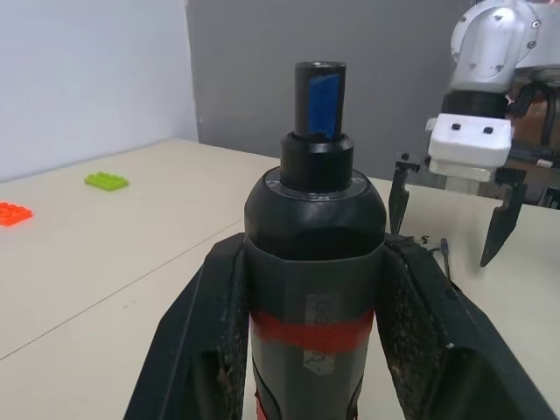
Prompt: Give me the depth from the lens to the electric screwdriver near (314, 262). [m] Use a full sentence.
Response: Along the camera's viewing axis, the electric screwdriver near (314, 262) is 0.071 m out.

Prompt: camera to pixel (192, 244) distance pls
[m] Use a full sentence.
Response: Relative to the camera, pixel (192, 244) sits at a depth of 0.355 m.

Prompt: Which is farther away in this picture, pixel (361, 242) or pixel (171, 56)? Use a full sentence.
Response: Of pixel (361, 242) and pixel (171, 56), the one sitting further away is pixel (171, 56).

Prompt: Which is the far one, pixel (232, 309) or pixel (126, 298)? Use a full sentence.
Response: Comparing how far pixel (232, 309) and pixel (126, 298) are from the camera, the farther is pixel (126, 298).

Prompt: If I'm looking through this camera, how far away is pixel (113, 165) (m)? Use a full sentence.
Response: Pixel (113, 165) is at a depth of 0.612 m.

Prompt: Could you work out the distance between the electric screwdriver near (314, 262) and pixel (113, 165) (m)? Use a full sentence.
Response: The estimated distance from pixel (113, 165) to the electric screwdriver near (314, 262) is 0.628 m.

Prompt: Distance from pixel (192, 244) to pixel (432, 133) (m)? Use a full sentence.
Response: The actual distance between pixel (432, 133) and pixel (192, 244) is close to 0.244 m.

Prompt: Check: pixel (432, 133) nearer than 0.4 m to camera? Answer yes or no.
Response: yes

